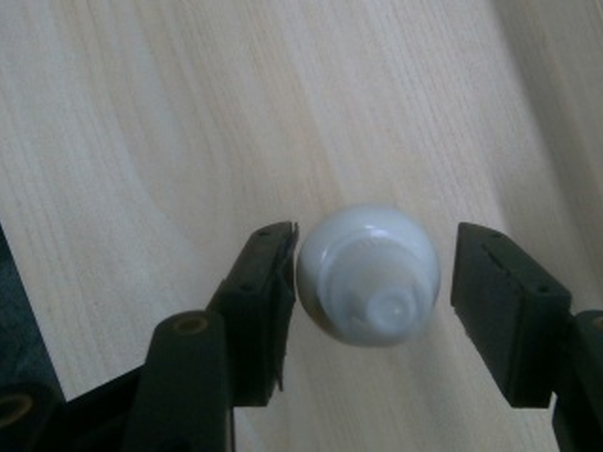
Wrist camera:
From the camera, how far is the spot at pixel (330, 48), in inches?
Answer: About 5.2 inches.
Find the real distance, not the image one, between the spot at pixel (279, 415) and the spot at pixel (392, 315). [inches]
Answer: Best guess: 2.7 inches.
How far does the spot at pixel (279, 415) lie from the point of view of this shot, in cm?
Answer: 13.7 centimeters from the camera.
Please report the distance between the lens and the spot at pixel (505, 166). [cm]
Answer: Looks like 12.8 centimeters.
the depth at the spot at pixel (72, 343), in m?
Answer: Looks like 0.143 meters.
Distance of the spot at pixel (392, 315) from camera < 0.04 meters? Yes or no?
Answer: No.
